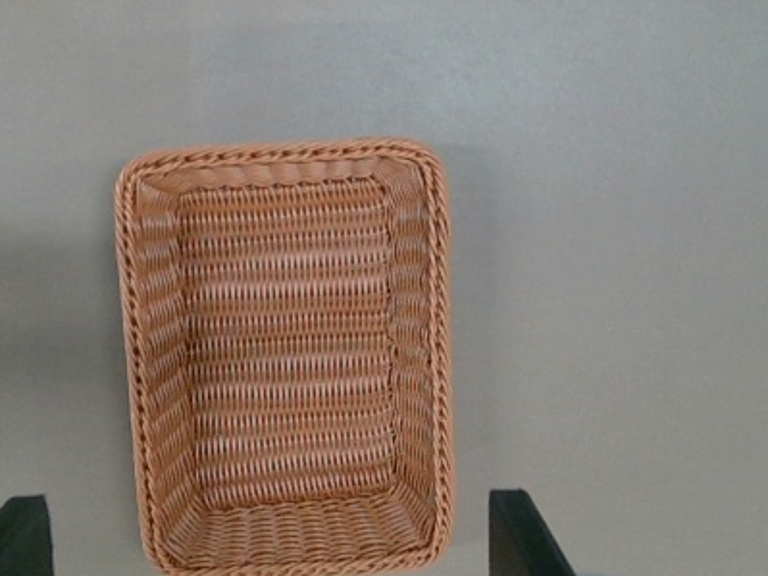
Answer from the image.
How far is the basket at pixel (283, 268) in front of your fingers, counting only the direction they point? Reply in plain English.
Along the tool axis, the basket at pixel (283, 268) sits beyond the tool tip by 449 mm.
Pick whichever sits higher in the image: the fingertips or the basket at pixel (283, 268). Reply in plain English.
The basket at pixel (283, 268) is higher in the image.
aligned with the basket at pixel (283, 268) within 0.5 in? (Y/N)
N
